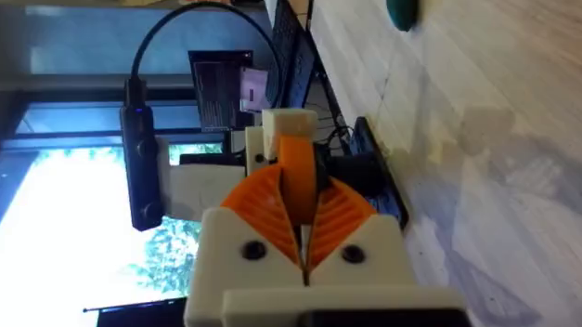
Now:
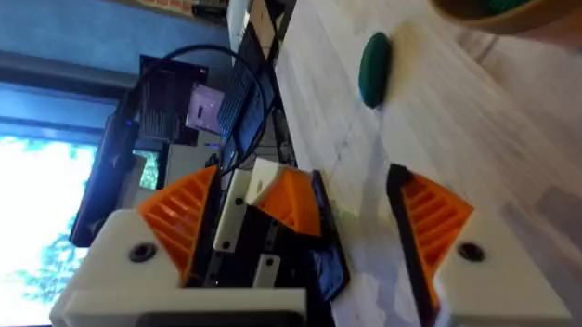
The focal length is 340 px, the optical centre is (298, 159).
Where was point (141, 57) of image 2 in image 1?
[189, 53]
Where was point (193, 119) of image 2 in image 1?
[246, 103]
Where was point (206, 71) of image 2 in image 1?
[250, 55]
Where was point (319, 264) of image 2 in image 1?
[376, 206]
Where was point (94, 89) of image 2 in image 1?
[157, 95]
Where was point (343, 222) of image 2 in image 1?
[395, 161]
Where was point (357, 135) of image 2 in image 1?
[396, 66]
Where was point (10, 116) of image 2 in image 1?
[96, 132]
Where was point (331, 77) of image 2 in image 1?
[363, 15]
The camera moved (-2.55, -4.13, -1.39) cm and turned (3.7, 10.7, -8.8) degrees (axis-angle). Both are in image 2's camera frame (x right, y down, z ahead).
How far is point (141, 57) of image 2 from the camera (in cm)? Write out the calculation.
In image 1: (189, 53)
Lens distortion: small
With the camera's turn undone = (189, 53) rotated by (-3.7, -10.7, 8.8) degrees = (135, 48)
Disparity in y = 48 - 57 = -9 px, too small to triangulate
Depth ≈ 182.2 cm
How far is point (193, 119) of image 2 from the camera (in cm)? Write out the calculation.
In image 1: (246, 103)
Lens distortion: small
With the camera's turn undone = (246, 103) rotated by (-3.7, -10.7, 8.8) degrees = (187, 111)
Disparity in y = 111 - 119 = -8 px, too small to triangulate
Depth ≈ 194.5 cm
